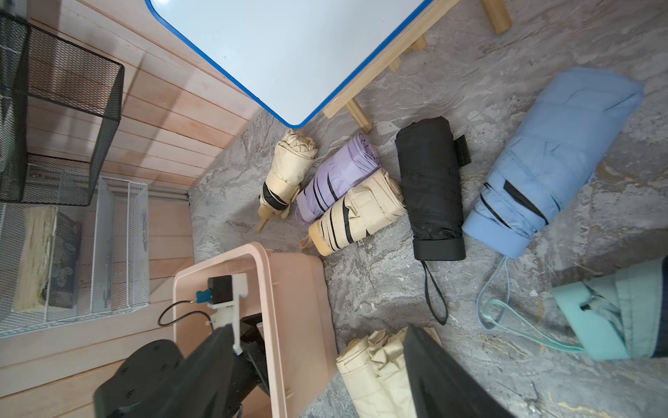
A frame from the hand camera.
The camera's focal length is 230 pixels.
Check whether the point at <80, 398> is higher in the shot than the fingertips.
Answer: no
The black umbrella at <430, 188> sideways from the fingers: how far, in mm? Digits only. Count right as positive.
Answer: +124
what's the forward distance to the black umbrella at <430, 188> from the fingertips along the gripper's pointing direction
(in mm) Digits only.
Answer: 185
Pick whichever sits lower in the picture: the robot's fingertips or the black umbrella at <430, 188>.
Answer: the robot's fingertips
